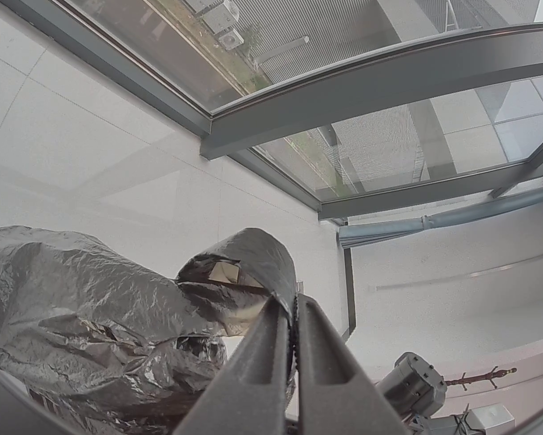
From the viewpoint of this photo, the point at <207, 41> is 20.9 inches away.
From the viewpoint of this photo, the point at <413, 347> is 91.1 inches away.
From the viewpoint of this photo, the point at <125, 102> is 23.1 inches away.
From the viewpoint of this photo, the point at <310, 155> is 48.1 inches away.
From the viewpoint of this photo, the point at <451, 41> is 17.6 inches away.
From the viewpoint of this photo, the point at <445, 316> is 86.1 inches away.
